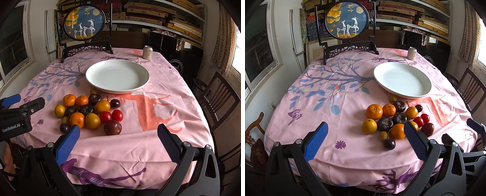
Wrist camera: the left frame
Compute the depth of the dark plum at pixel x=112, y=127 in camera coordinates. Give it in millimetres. Approximately 187 mm
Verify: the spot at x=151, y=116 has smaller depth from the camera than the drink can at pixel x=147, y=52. Yes
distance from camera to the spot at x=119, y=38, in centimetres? Approximately 111.3 cm
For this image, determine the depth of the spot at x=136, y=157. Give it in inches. Approximately 6.3 in
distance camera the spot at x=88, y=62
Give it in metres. Approximately 0.483 m
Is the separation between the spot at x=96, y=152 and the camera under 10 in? Yes
